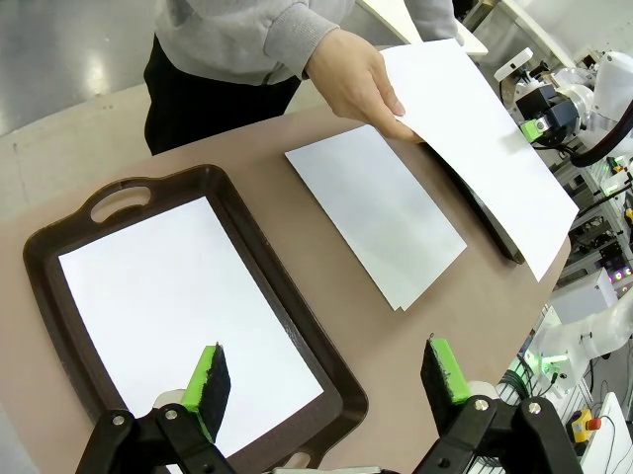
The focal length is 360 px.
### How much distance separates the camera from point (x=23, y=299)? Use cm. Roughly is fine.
32 centimetres

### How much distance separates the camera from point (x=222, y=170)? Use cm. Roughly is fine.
46 centimetres

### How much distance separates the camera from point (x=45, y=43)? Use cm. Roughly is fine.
142 centimetres

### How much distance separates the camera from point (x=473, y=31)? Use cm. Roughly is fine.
300 centimetres

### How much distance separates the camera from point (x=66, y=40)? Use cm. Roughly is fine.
149 centimetres

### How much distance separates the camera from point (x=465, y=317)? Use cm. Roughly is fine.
56 centimetres

